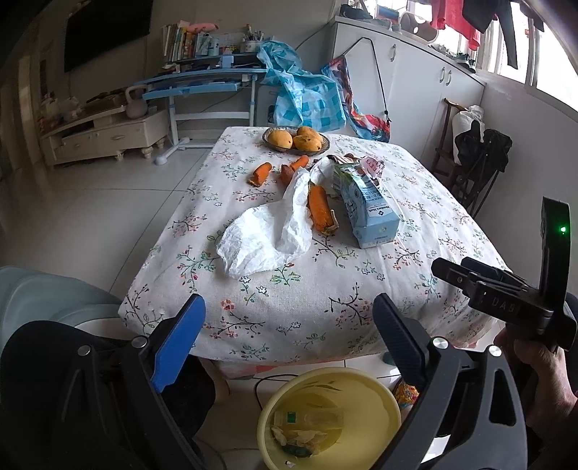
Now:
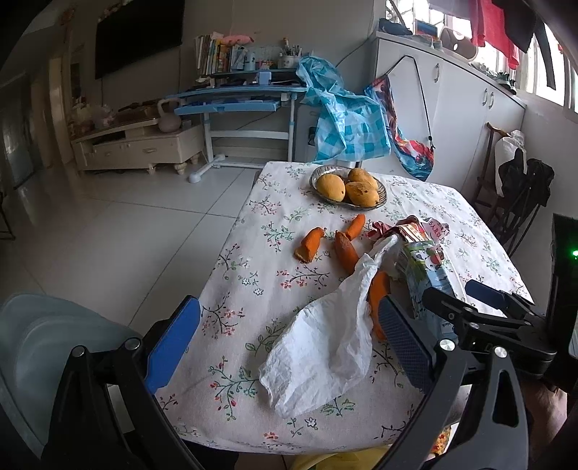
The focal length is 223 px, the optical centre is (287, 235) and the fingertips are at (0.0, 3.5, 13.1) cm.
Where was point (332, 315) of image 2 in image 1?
[276, 212]
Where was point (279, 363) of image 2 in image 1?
[232, 237]
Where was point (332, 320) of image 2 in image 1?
[275, 215]
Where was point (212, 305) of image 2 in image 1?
[181, 218]
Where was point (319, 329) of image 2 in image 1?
[265, 220]
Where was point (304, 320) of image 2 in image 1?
[252, 213]
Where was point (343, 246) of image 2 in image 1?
[286, 173]
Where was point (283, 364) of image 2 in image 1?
[235, 237]
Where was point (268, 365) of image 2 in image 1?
[223, 239]
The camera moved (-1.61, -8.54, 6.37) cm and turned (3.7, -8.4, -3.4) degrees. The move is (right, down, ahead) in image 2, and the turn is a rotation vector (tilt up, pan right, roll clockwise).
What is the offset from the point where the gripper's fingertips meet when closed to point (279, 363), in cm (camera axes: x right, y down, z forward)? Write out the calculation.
In image 1: (232, 237)
Lens distortion: too large to triangulate
Estimated depth ≈ 15.1 cm
Right of the camera ≈ -0.6 cm
Down from the camera ≈ 9.9 cm
From the fingertips = (right, down, depth) - fingertips = (-0.6, 9.9, 15.1) - (0.0, 3.5, 13.1) = (-0.6, 6.4, 2.0) cm
Between the fingers? no
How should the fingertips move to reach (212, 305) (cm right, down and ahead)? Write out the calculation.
In image 1: (181, 218)
Lens distortion: too large to triangulate
Estimated depth ≈ 21.9 cm
Right of the camera ≈ -8.0 cm
Down from the camera ≈ 7.5 cm
From the fingertips = (right, down, depth) - fingertips = (-8.0, 7.5, 21.9) - (0.0, 3.5, 13.1) = (-8.0, 4.0, 8.8) cm
Between the fingers? no
